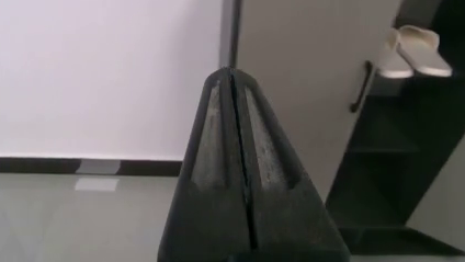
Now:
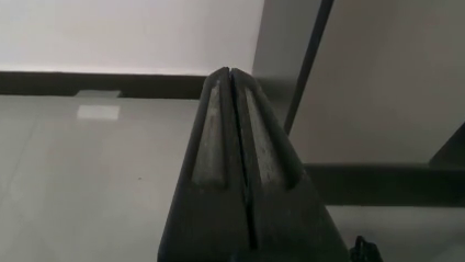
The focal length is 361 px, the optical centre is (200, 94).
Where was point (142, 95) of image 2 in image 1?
[134, 173]
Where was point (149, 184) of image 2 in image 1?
[139, 238]
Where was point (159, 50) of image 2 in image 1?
[147, 144]
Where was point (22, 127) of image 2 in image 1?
[50, 198]
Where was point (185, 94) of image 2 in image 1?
[165, 172]
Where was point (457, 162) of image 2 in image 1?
[335, 223]
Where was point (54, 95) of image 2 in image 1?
[72, 173]
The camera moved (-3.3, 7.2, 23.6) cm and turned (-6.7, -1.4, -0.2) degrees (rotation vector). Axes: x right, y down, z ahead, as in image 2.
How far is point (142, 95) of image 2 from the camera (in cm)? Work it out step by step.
Match in image 1: (134, 173)
Lens distortion: small
Without the rotation = (134, 173) rotated by (6.7, 1.4, 0.2) degrees = (144, 129)
Disparity in y = 129 - 95 = 34 px
Pixels from centre = 129 - 94 = 35 px
Depth = (focal length * move down - pixels from centre * move ahead) / disparity = (361 * 7.2 - 35 * 23.6) / 34 = (2599.2 - 826) / 34 = 1773.2 / 34 = 52.2 cm
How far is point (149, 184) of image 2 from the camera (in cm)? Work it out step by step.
Match in image 1: (139, 238)
Lens distortion: small
Without the rotation = (139, 238) rotated by (6.7, 1.4, 0.2) degrees = (150, 190)
Disparity in y = 190 - 184 = 6 px, too small to triangulate
Depth ~ 44.3 cm
